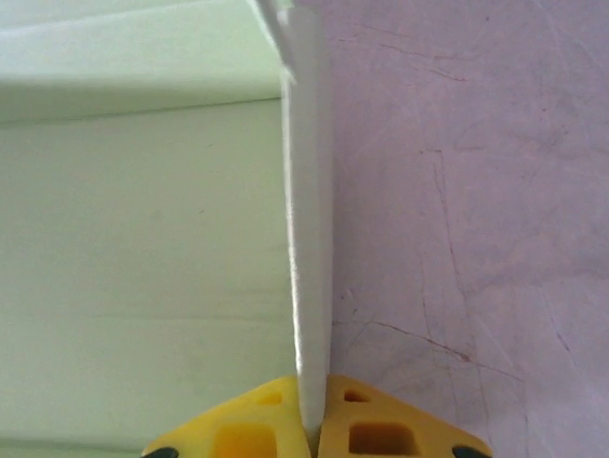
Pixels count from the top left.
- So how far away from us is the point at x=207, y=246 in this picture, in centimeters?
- About 13.3 cm from the camera.
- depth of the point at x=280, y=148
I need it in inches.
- It's 5.3 in away.
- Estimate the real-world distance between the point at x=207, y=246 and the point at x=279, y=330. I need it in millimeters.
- It comes to 35 mm.
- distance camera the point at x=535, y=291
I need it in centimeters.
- Roughly 10.8 cm from the viewpoint.
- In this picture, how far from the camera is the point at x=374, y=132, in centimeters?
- It's roughly 13.1 cm from the lens.
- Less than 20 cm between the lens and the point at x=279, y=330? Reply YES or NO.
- YES
